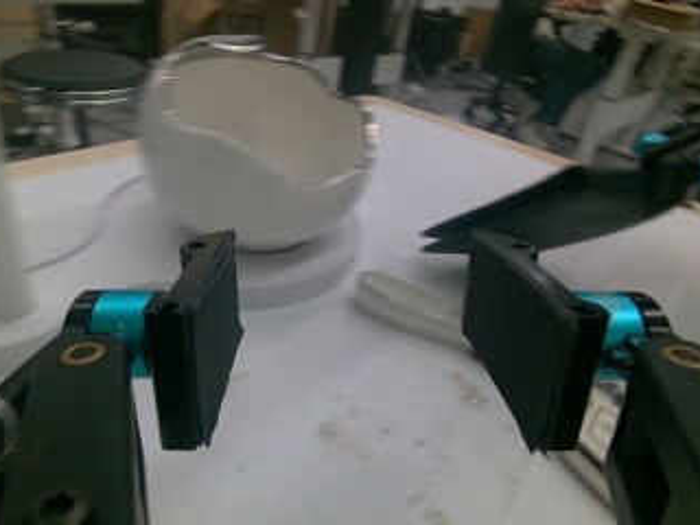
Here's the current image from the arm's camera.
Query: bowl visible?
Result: yep
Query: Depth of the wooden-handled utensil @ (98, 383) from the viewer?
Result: This photo doesn't show any wooden-handled utensil.
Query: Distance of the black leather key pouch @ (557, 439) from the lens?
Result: I'd need a view that shows the black leather key pouch, and this one doesn't.
